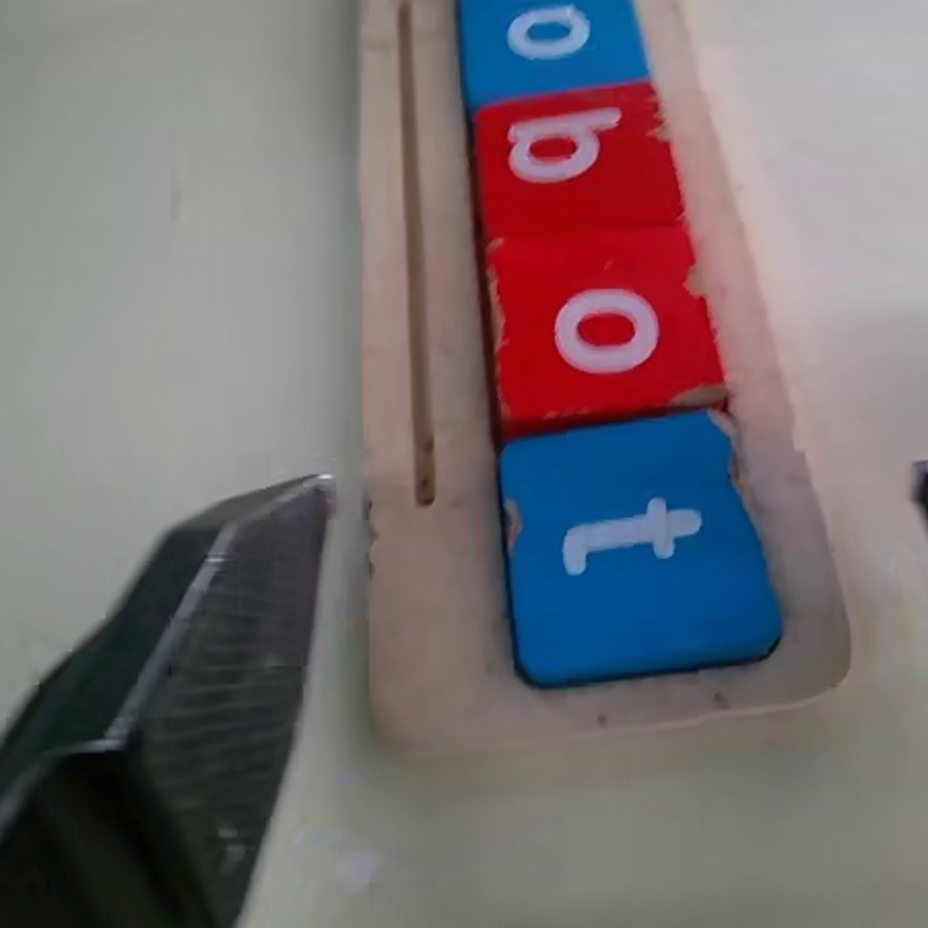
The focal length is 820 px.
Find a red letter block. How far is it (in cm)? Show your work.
Pixel: (601, 314)
Edges: (496, 340), (706, 305)
Size in pixels = √((706 - 496)² + (340 - 305)²) = 213 px
Physical size ≈ 2.9 cm
Distance from the camera = focal length × physical size / size in pixels = 820 × 2.9 / 213 = 11.2 cm
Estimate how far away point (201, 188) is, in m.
0.148
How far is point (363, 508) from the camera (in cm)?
11.6
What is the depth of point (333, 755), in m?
0.102
